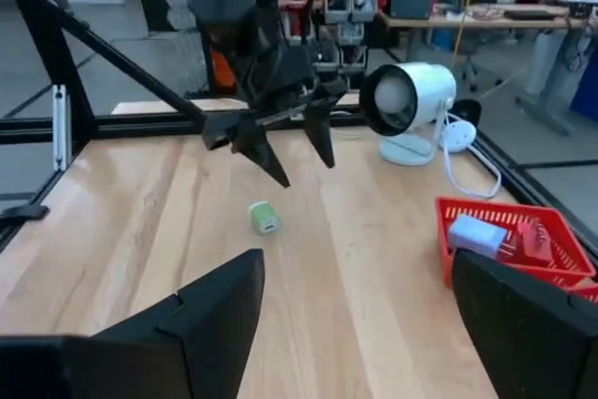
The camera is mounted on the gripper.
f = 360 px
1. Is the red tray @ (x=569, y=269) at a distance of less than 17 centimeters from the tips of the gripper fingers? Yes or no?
no
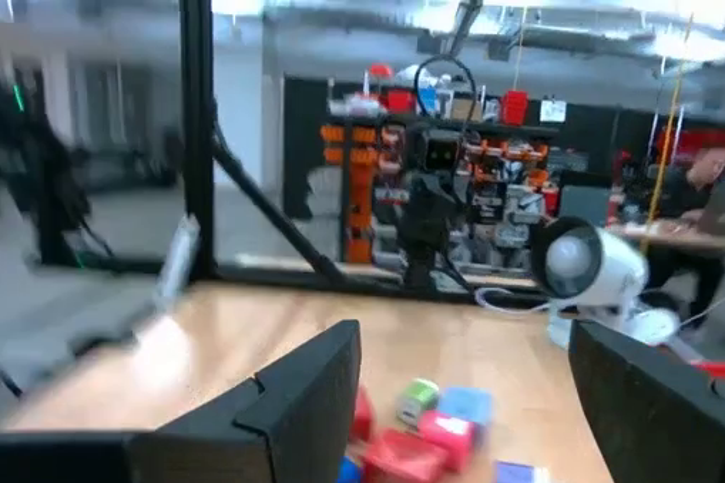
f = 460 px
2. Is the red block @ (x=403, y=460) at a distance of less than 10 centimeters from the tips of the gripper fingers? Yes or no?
no
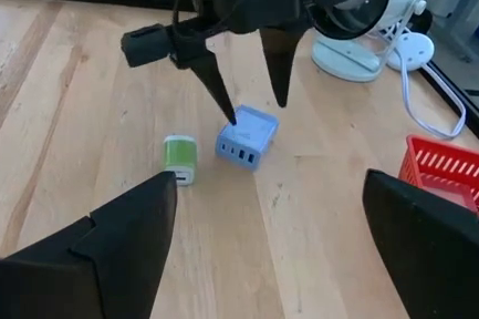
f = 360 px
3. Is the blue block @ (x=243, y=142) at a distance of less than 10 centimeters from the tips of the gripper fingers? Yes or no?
no
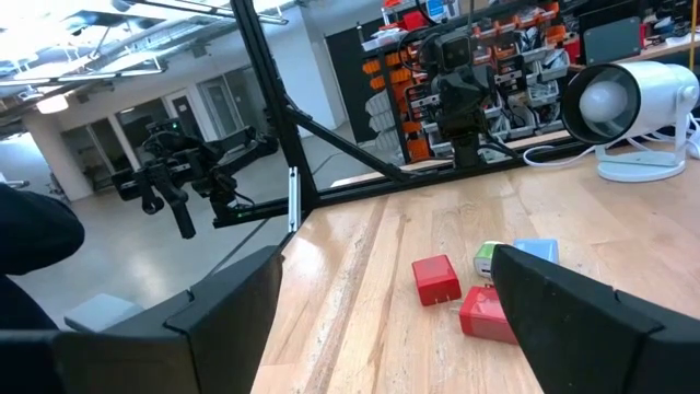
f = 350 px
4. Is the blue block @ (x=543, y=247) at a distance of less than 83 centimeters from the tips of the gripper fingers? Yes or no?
yes
